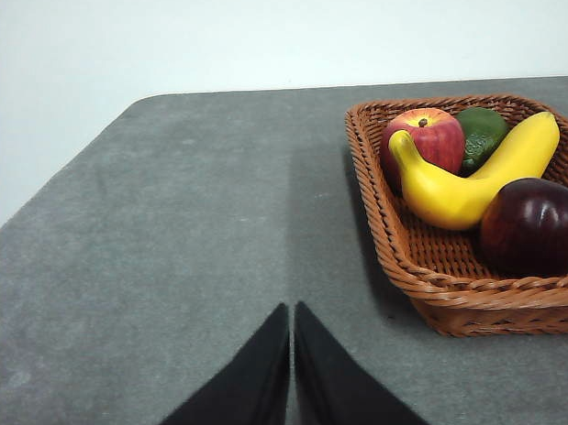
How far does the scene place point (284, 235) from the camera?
350 mm

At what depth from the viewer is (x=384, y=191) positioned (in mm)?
294

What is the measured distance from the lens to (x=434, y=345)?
0.248 metres

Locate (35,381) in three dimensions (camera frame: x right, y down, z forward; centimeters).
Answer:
(-14.3, 9.8, 24.3)

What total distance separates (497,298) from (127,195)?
34.7 centimetres

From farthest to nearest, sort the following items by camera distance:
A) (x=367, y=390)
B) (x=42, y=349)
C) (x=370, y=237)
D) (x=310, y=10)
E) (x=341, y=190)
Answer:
(x=310, y=10) → (x=341, y=190) → (x=370, y=237) → (x=42, y=349) → (x=367, y=390)

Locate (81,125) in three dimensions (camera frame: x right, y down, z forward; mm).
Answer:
(-355, -152, 742)

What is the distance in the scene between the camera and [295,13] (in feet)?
2.105

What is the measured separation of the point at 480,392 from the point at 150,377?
0.182 meters

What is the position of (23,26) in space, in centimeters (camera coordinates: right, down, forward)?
(-40.5, -29.1, 65.8)

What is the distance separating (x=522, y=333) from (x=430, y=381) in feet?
0.230

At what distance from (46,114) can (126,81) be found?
0.160 metres

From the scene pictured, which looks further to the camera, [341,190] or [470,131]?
[341,190]

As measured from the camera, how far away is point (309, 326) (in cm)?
10.4

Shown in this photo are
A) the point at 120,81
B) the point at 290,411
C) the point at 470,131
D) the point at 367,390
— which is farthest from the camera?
the point at 120,81

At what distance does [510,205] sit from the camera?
259 mm

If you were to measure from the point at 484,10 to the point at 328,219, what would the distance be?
494 mm

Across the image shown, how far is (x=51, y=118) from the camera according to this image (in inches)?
29.01

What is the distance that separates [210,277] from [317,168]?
192mm

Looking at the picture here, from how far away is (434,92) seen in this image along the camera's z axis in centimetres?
64.8

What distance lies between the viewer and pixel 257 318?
0.899ft

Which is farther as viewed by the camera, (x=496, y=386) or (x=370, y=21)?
(x=370, y=21)
